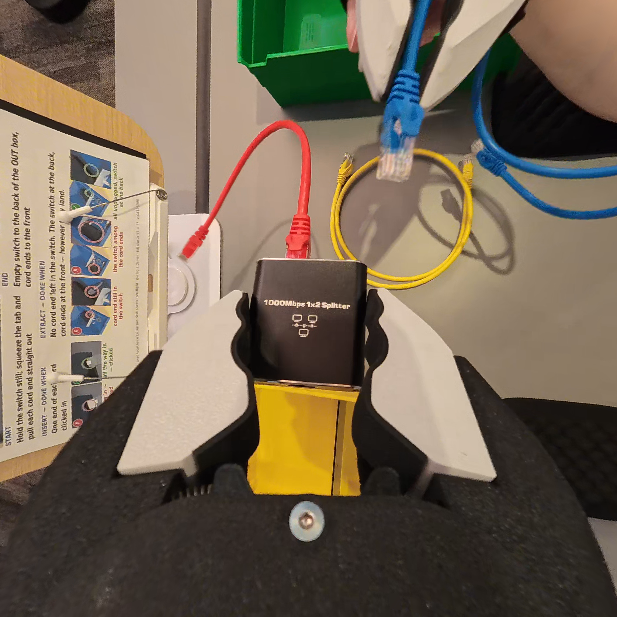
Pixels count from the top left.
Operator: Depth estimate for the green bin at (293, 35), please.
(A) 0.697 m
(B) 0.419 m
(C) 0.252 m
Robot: B
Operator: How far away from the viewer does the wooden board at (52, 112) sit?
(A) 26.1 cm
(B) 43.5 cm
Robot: A
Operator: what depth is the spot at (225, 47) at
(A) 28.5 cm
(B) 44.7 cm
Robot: B
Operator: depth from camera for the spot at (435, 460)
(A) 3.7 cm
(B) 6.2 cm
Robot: B
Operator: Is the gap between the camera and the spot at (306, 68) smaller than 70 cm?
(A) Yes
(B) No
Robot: A
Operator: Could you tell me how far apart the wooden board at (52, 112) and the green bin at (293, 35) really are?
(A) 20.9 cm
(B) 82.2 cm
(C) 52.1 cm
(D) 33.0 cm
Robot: D
